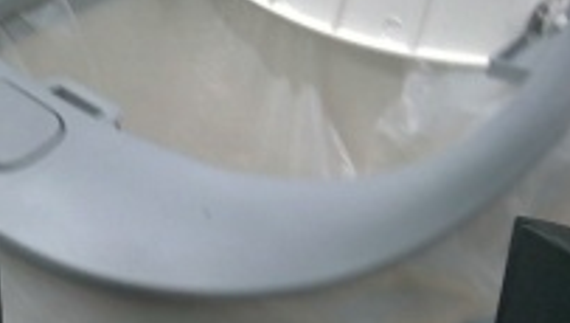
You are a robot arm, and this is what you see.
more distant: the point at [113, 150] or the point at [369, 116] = point at [369, 116]
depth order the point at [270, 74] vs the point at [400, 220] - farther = point at [270, 74]
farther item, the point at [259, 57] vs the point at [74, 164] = point at [259, 57]
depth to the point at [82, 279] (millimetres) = 109
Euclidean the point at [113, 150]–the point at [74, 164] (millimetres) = 9
